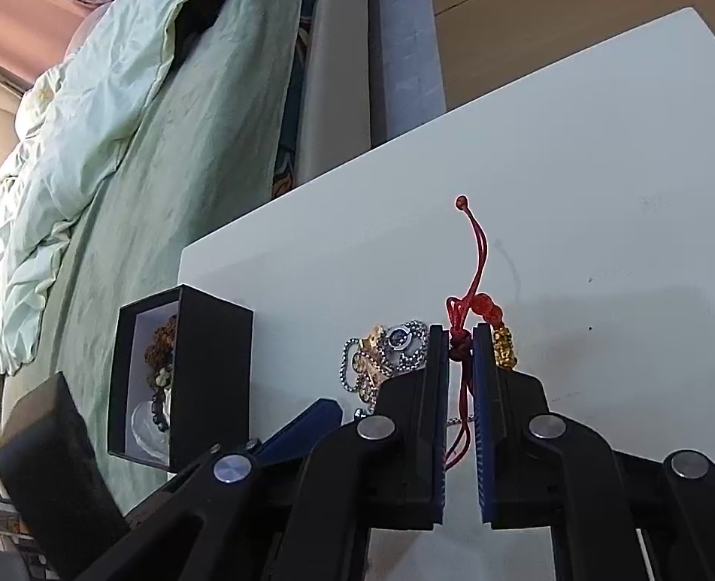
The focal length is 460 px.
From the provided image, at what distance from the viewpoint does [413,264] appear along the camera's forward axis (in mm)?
244

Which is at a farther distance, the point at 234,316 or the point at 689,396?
the point at 234,316

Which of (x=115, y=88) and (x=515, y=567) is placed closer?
(x=515, y=567)

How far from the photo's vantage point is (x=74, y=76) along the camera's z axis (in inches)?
41.20

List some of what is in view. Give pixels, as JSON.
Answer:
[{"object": "red cord bracelet", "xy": [471, 301]}]

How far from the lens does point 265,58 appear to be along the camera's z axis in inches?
24.00

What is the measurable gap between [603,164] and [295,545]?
0.20 meters

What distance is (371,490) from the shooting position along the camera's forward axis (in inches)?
2.75

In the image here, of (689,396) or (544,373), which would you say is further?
(544,373)

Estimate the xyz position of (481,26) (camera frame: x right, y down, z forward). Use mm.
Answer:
(255, -578, 870)

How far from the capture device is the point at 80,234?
0.73m

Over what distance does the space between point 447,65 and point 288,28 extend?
0.39 metres

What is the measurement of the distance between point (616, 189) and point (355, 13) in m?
0.95

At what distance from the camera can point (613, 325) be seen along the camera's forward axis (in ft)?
0.55

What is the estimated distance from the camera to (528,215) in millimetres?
206

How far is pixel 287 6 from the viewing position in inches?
27.38

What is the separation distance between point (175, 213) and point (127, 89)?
371 millimetres

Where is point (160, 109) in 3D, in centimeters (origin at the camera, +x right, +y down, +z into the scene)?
(-32.1, -26.4, 64.0)
